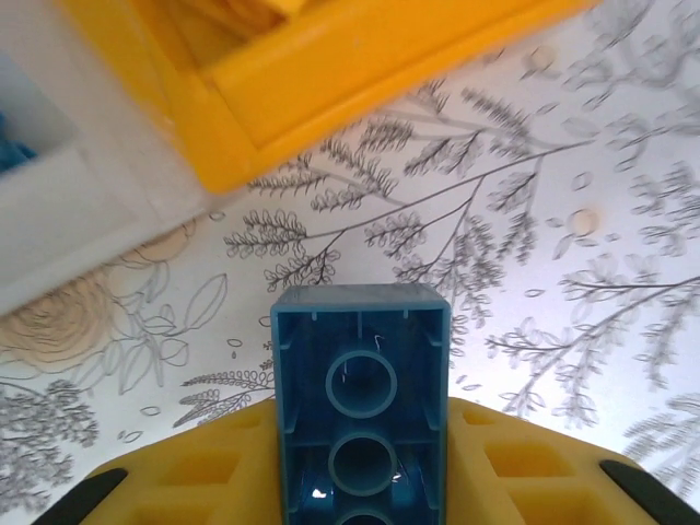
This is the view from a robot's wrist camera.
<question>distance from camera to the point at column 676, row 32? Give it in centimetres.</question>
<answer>13.9 centimetres.</answer>
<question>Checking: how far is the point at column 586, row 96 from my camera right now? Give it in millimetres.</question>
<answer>Its depth is about 138 millimetres.</answer>
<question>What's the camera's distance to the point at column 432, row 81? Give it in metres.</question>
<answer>The point at column 432, row 81 sits about 0.135 metres away.</answer>
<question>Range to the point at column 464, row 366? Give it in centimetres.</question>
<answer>Around 14.1 centimetres.</answer>
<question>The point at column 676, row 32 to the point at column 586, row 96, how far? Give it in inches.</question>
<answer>Roughly 1.4 inches.</answer>
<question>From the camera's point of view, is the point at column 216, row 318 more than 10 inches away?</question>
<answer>no</answer>
